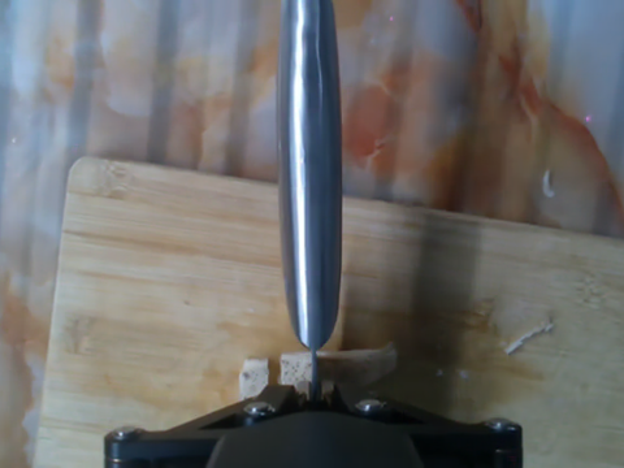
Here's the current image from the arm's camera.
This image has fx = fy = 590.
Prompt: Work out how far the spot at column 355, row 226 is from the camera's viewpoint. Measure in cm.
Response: 29.5 cm

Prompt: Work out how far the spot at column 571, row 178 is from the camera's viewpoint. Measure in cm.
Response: 31.2 cm

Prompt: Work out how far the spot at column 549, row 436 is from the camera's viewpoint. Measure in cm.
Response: 30.9 cm

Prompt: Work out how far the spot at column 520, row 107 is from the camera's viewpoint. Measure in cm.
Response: 30.7 cm

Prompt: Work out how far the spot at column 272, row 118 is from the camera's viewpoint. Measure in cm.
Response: 30.5 cm

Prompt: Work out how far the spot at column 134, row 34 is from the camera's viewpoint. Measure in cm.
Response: 29.8 cm

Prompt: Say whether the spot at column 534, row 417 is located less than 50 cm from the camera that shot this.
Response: yes

